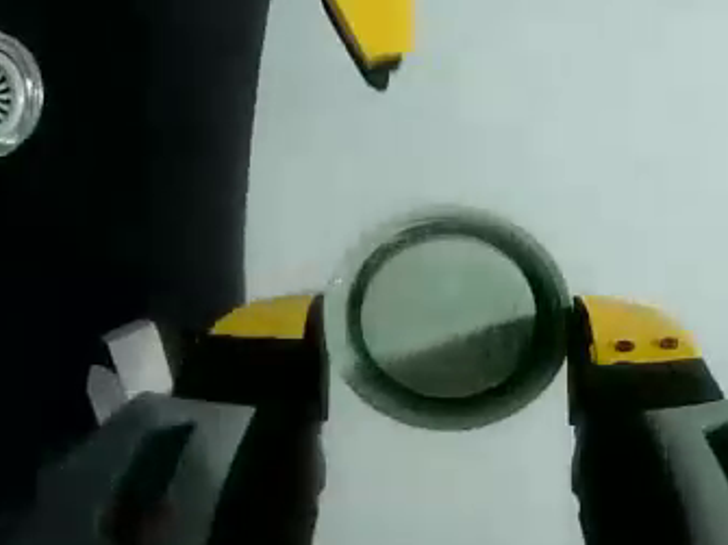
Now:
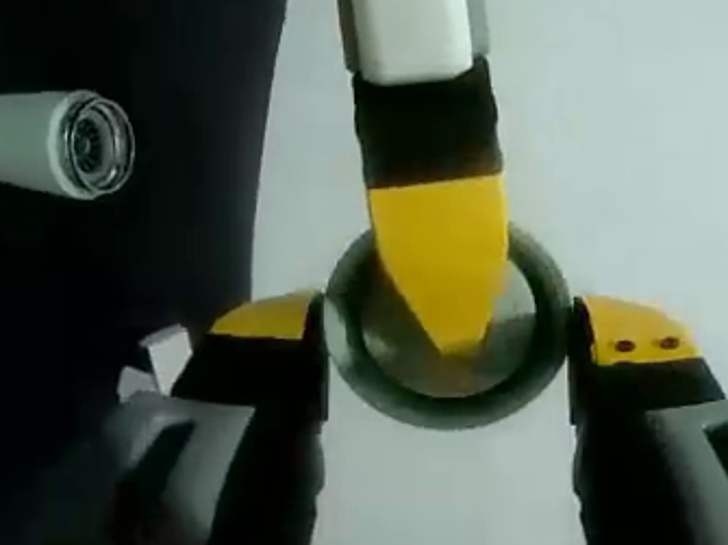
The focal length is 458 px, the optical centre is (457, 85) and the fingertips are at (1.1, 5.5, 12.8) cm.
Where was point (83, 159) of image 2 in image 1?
out of view
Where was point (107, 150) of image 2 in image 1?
[17, 101]
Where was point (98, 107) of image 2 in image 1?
[2, 48]
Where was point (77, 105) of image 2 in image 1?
out of view
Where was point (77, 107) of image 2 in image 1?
out of view
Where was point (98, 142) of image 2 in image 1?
[10, 92]
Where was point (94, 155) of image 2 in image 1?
[5, 107]
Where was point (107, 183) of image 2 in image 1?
[15, 136]
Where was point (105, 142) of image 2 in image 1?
[15, 91]
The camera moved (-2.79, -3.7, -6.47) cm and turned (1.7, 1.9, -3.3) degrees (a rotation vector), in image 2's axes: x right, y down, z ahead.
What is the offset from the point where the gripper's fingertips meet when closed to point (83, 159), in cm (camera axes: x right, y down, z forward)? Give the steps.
In image 1: out of view, so can't triangulate
Estimated depth ≈ 18.2 cm
Right of the camera ≈ -19.9 cm
Down from the camera ≈ 4.0 cm
Offset = (right, down, depth) - fingertips = (-19.9, 4.0, 18.2) - (1.1, 5.5, 12.8) = (-21.0, -1.5, 5.4) cm
Would closing now pinch that exact spot? no
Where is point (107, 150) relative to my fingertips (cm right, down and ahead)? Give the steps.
In image 1: (17, 101)
Lens distortion: too large to triangulate
Estimated depth ≈ 20.0 cm
Right of the camera ≈ -19.6 cm
Down from the camera ≈ 3.7 cm
Offset = (right, down, depth) - fingertips = (-19.6, 3.7, 20.0) - (1.1, 5.5, 12.8) = (-20.7, -1.8, 7.2) cm
Would closing now pinch that exact spot? no
